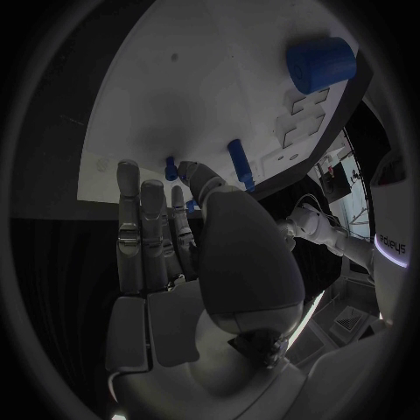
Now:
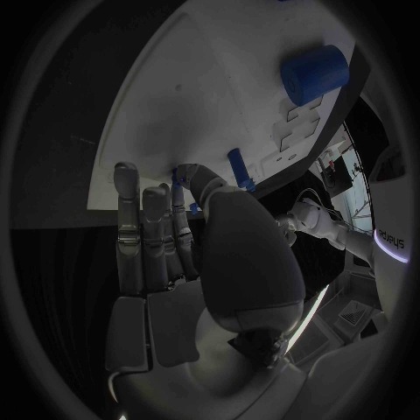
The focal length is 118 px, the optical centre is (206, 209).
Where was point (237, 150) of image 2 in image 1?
[238, 141]
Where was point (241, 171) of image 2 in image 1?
[242, 164]
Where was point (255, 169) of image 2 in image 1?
[255, 167]
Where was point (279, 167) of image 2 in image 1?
[280, 167]
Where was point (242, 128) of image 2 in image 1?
[245, 116]
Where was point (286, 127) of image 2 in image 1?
[291, 120]
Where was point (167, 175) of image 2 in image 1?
[162, 164]
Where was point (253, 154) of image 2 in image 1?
[254, 150]
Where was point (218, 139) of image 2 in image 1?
[217, 126]
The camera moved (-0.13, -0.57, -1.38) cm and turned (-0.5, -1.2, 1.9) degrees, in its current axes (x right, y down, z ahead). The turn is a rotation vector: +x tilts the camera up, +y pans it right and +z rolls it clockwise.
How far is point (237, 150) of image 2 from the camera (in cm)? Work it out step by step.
Match in image 1: (238, 141)
Lens distortion: too large to triangulate
Estimated depth ~ 13.4 cm
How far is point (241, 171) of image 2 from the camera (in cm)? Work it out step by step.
Match in image 1: (242, 164)
Lens distortion: too large to triangulate
Estimated depth ~ 13.0 cm
